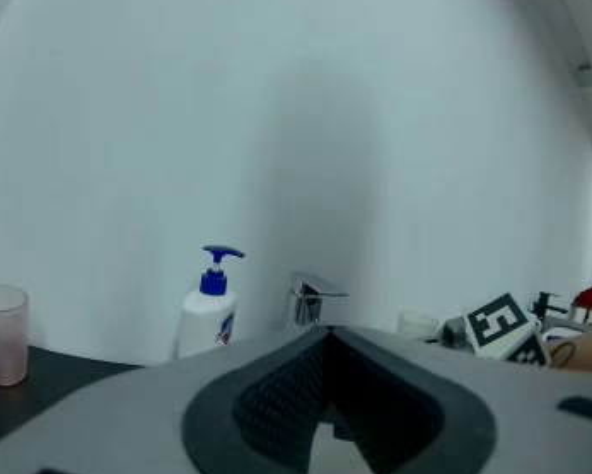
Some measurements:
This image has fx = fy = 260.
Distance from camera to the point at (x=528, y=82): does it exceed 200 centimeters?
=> nope
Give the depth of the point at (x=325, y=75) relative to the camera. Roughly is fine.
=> 41 centimeters
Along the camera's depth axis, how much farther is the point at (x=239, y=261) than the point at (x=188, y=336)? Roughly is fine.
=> 13 centimeters
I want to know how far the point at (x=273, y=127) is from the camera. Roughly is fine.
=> 39 centimeters
